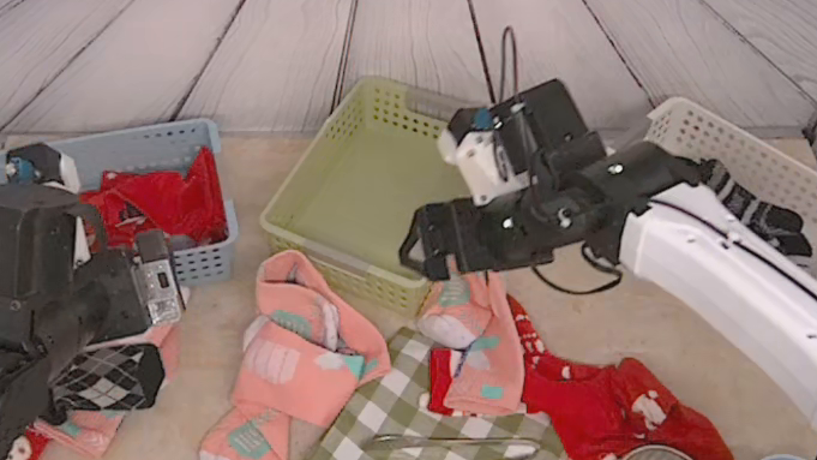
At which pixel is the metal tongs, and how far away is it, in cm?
(492, 452), 93.2 cm
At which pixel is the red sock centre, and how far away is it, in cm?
(594, 418), 91.6 cm
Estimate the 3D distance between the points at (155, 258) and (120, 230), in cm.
43.4
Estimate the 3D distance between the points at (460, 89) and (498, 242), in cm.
49.6
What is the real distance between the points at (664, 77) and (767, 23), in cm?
13.9
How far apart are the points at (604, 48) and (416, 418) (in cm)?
54.4
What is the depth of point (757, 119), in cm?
125.9
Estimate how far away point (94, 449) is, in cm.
93.1
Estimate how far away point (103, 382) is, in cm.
95.6
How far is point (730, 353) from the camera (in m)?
1.017
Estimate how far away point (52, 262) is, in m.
0.533
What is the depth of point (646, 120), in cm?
115.6
